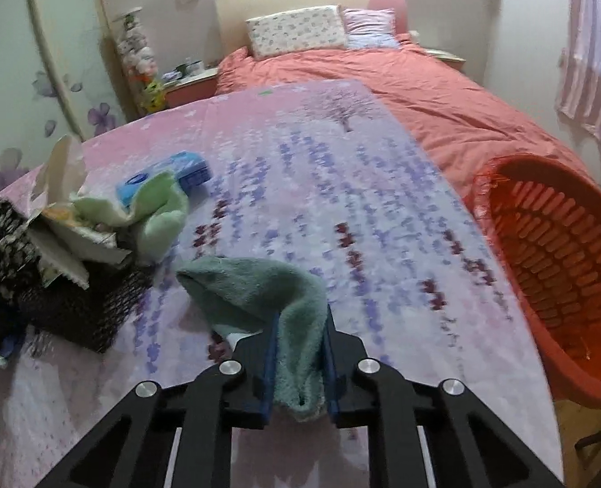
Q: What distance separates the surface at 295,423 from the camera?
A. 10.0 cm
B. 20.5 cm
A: A
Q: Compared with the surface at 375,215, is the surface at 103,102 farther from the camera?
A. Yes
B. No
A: A
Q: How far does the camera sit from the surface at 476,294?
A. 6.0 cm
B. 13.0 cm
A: B
